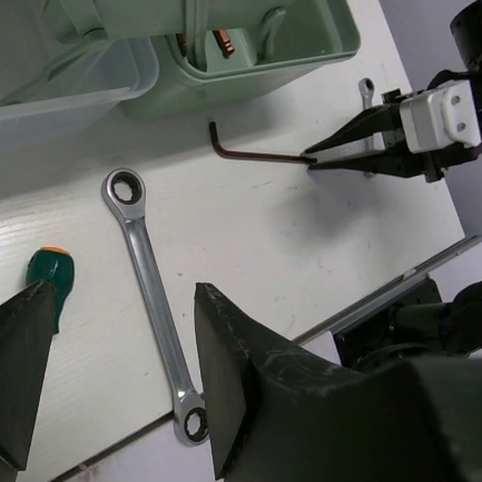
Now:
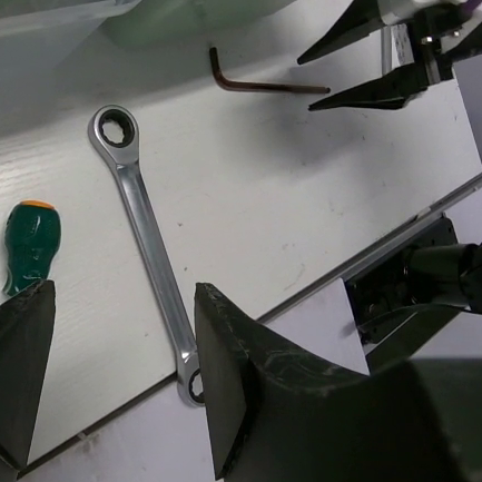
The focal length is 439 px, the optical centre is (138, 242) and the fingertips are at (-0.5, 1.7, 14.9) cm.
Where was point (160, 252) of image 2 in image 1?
[162, 298]
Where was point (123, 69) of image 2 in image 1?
[133, 138]
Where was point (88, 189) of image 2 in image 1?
[99, 239]
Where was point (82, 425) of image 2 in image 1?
[83, 457]
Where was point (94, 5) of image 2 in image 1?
[111, 91]
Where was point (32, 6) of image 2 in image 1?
[63, 92]
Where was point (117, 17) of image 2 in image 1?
[130, 100]
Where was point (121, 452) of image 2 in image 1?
out of view
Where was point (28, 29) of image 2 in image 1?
[59, 110]
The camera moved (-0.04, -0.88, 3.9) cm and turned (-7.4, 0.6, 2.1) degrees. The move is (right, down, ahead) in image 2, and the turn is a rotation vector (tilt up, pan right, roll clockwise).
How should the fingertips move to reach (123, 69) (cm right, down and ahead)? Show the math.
Same point in image 1: (133, 138)
Lens distortion: small
Without the rotation = (133, 138) rotated by (7.4, -0.6, -2.1) degrees = (123, 76)
Shift in y = 76 − 69 = 7 px, too small to triangulate
Depth by eye ≈ 33.3 cm
Right of the camera = (x − centre x) × depth / focal length = (123 − 138) × 33.3 / 439 = -1.1 cm
Down from the camera = (y − centre y) × depth / focal length = (69 − 242) × 33.3 / 439 = -13.1 cm
Offset = (right, down, depth) − fingertips = (-1.1, -13.1, 33.3) − (-0.5, 1.7, 14.9) = (-0.6, -14.8, 18.4) cm
Would the fingertips close on that exact spot? no
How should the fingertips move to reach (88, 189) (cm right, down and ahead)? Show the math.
Same point in image 1: (99, 239)
Lens distortion: small
Without the rotation = (99, 239) rotated by (7.4, -0.6, -2.1) degrees = (93, 183)
Shift in y = 183 − 189 = -6 px, too small to triangulate
Depth by eye ≈ 31.1 cm
Right of the camera = (x − centre x) × depth / focal length = (88 − 138) × 31.1 / 439 = -3.5 cm
Down from the camera = (y − centre y) × depth / focal length = (189 − 242) × 31.1 / 439 = -3.8 cm
Offset = (right, down, depth) − fingertips = (-3.5, -3.8, 31.1) − (-0.5, 1.7, 14.9) = (-3.0, -5.5, 16.2) cm
Would the fingertips close on that exact spot? no
